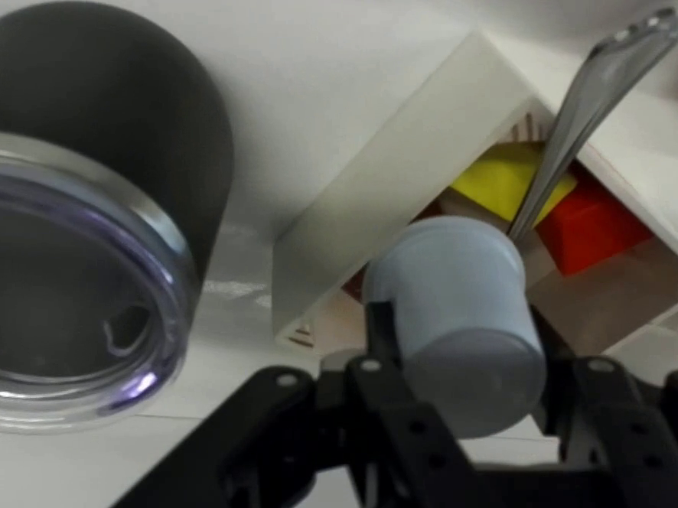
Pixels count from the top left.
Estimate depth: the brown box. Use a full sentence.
The brown box sits 21.4 cm from the camera.
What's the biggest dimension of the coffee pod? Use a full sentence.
Based on the photo, the length of the coffee pod is estimated at 6.6 cm.
